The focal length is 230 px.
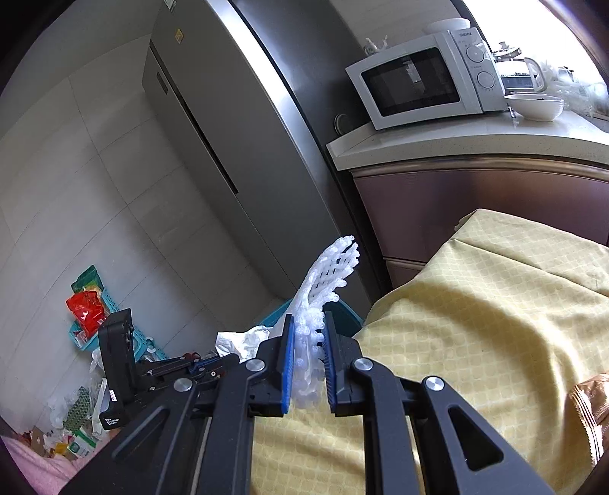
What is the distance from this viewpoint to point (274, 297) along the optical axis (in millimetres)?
1679

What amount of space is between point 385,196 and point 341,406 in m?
0.606

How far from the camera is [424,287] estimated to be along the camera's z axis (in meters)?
0.223

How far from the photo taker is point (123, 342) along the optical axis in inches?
5.73

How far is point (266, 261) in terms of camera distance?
1.295m

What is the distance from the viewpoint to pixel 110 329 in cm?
13.9

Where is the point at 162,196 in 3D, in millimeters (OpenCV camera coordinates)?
(-829, -385, 1122)

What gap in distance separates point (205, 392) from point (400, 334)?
0.189 metres

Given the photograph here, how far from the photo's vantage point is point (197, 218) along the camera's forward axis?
4.199 ft

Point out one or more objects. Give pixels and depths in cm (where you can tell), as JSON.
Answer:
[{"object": "tissue", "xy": [243, 340], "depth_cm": 25.6}, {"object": "white foam fruit net", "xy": [329, 273]}, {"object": "gold snack wrapper", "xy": [593, 403]}]

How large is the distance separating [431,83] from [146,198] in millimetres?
1401

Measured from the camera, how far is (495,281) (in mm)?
185

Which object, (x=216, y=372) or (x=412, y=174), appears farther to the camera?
(x=412, y=174)

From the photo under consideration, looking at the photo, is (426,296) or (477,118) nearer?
(426,296)

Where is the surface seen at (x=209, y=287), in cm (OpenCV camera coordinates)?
(-61.3, 15.1, 139.3)

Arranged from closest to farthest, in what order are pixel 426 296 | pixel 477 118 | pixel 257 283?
pixel 426 296
pixel 477 118
pixel 257 283

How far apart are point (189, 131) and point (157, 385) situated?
3.484ft

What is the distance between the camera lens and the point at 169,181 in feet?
3.704
